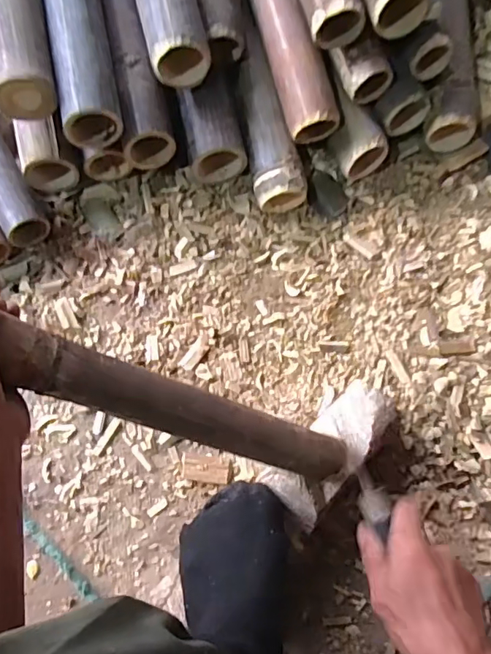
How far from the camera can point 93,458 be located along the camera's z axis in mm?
587

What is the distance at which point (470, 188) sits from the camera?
2.230 ft

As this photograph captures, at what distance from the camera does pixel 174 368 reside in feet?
2.04

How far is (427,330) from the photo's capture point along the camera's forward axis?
24.83 inches

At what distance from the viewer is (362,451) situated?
0.55 meters

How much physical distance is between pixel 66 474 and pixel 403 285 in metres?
0.46

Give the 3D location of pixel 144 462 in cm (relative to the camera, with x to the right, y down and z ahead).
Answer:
(-11.9, 16.1, 59.0)

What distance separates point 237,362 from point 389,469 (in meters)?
0.21

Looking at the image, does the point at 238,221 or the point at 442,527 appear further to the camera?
the point at 238,221

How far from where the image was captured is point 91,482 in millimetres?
579

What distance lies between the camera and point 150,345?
62.7cm

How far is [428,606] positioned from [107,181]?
58.5cm

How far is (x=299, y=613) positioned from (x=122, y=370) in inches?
13.97

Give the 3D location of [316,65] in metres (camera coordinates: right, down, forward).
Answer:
(0.074, -0.278, 0.610)

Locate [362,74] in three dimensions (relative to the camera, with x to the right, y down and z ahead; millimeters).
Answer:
(123, -263, 602)

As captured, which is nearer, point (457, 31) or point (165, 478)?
point (165, 478)

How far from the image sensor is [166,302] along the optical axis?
2.111 ft

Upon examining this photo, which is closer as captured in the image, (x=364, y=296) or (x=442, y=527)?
(x=442, y=527)

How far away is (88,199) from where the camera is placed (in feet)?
2.21

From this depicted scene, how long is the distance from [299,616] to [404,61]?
24.31 inches

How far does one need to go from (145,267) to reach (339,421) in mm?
302
